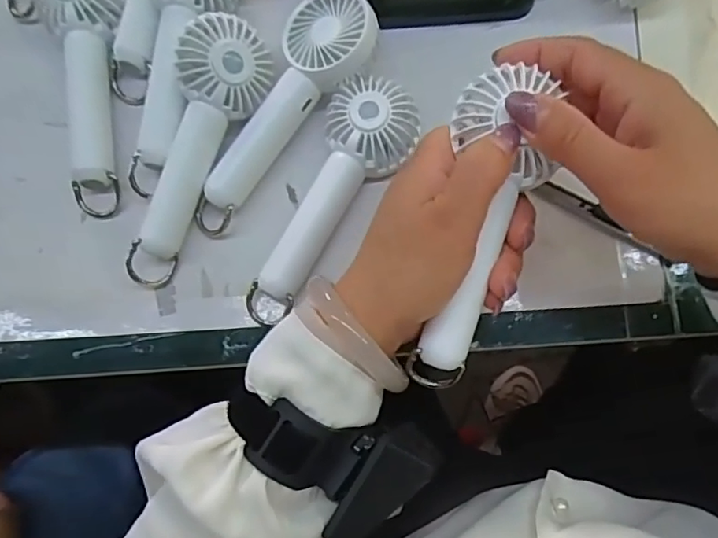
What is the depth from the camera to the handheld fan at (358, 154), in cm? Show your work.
Edges: (398, 85), (247, 311)
Physical size across the view ≈ 16.5 cm
Size in pixels = √((398 − 247)² + (311 − 85)²) = 272 px
Focal length ≈ 560 px
Distance from the camera = focal length × physical size / size in pixels = 560 × 16.5 / 272 = 34.0 cm
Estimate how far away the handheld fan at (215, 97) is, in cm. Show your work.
Edges: (226, 12), (161, 287)
Physical size across the view ≈ 17.1 cm
Size in pixels = √((226 − 161)² + (287 − 12)²) = 283 px
Distance from the camera = focal length × physical size / size in pixels = 560 × 17.1 / 283 = 33.8 cm
